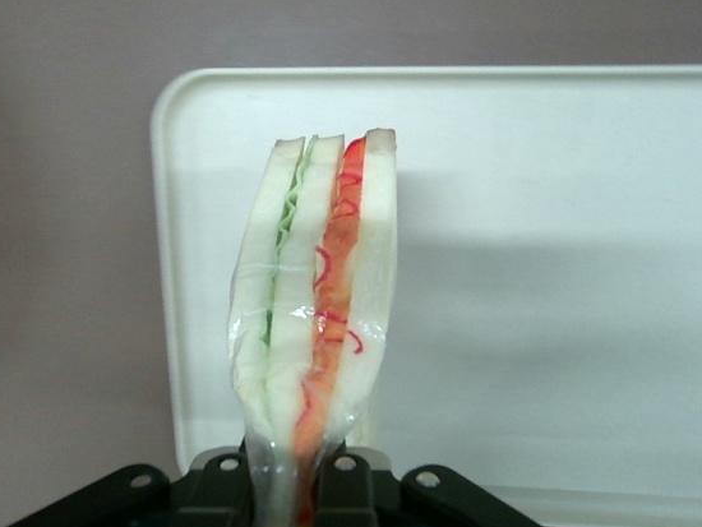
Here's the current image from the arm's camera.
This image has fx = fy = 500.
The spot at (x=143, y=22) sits 26.8 centimeters from the camera.
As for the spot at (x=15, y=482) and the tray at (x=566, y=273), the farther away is the spot at (x=15, y=482).
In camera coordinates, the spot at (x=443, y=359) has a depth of 29.6 centimeters.
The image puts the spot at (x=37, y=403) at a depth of 32.4 centimeters.
